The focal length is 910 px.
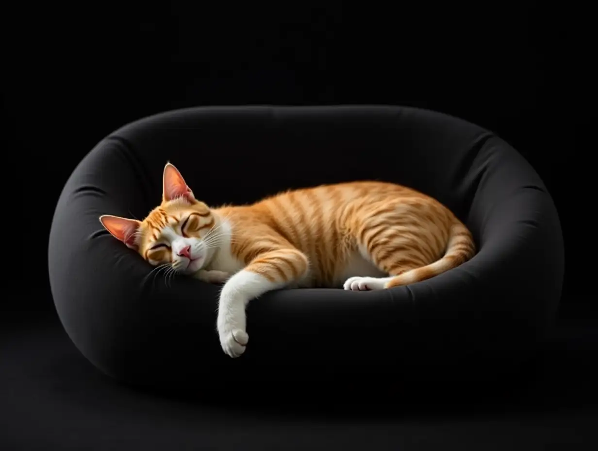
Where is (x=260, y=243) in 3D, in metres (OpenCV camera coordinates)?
(-0.12, 0.06, 2.93)

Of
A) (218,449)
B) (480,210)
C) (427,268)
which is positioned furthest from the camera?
(480,210)

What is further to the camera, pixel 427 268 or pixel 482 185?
pixel 482 185

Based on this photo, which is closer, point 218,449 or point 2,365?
point 218,449

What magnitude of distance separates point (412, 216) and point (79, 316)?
3.68 ft

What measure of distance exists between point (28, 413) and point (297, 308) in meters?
0.86

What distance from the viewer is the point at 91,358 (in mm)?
2891

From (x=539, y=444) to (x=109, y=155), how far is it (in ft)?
6.10

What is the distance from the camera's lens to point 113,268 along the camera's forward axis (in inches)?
108

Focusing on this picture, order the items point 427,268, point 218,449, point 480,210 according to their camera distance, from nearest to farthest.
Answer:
point 218,449, point 427,268, point 480,210

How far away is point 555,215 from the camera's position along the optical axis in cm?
306

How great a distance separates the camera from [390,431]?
2.46 m

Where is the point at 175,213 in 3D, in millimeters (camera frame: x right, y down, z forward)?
(-384, -37, 2816)

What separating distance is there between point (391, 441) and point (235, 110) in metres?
1.73

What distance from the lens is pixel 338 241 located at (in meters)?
3.12

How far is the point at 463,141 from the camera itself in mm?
3537

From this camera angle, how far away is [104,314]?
2.75 meters

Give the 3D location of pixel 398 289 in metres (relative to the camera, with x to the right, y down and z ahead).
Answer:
(0.29, 0.19, 2.63)

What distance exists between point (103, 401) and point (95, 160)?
969mm

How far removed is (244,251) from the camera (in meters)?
2.91

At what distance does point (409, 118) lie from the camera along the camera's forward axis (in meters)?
3.68

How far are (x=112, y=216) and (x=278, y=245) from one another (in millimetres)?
539

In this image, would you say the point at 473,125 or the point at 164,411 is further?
the point at 473,125
